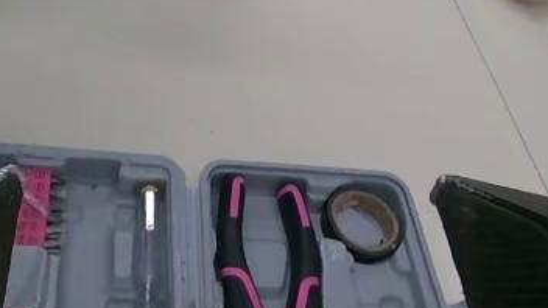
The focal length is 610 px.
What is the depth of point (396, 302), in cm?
30.6
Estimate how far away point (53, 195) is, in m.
0.305
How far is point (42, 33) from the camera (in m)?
0.398
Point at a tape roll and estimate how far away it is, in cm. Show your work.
Position in the image: (346, 198)
Opposite edges: (329, 197), (395, 250)
Apparent size = √((395 - 329)² + (250 - 197)²) = 85 px
True size ≈ 4.3 cm
Depth = focal length × true size / apparent size = 610 × 4.3 / 85 = 30.9 cm
